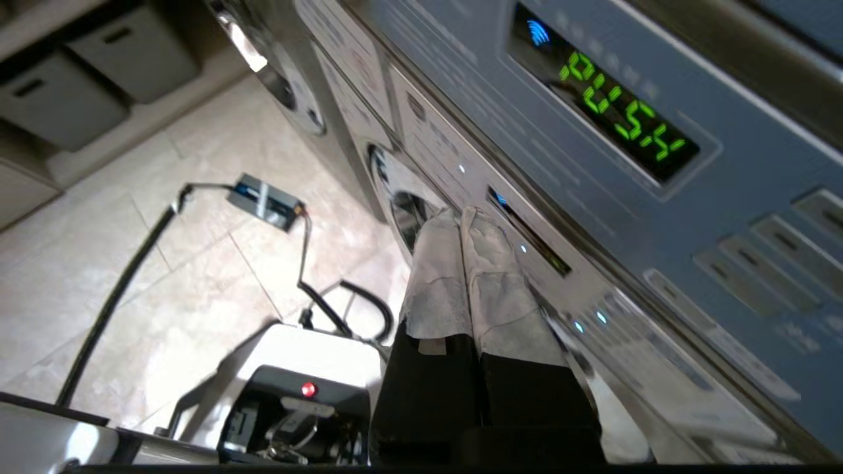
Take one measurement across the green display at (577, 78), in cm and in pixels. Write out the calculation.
Real span: about 6.7 cm
Opposite edges: (513, 24), (682, 167)
Span in pixels = sqrt((682 - 513)^2 + (167 - 24)^2) = 221 px
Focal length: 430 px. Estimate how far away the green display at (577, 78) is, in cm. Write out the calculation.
Depth = focal length * real span / span in pixels = 430 * 6.7 / 221 = 13.0 cm
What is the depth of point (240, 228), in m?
1.304
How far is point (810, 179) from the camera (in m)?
0.091
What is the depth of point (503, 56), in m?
0.152
